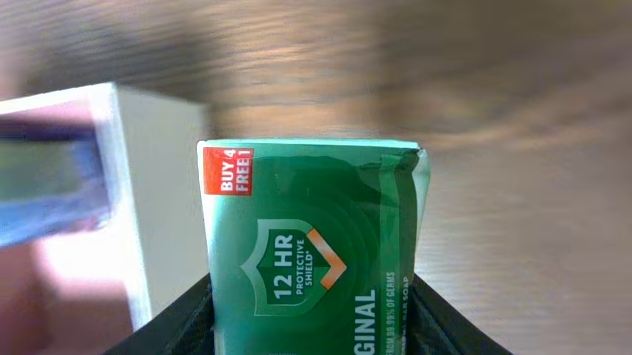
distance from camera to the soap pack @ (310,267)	73 millimetres
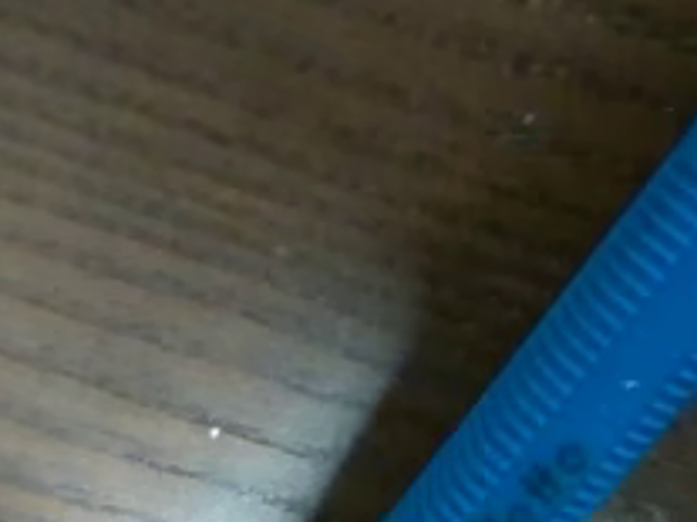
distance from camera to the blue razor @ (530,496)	77 millimetres
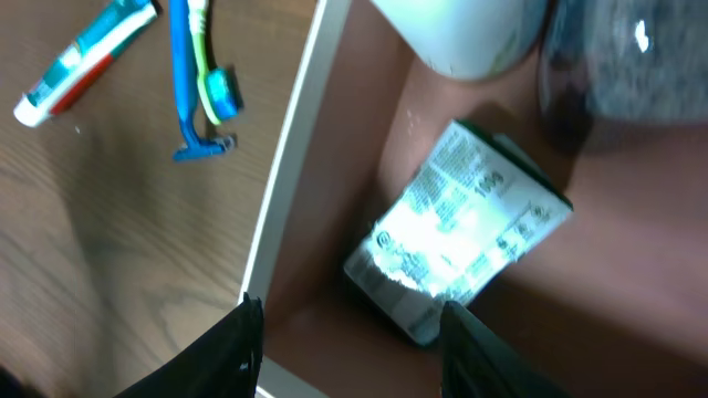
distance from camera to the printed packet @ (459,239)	144 millimetres
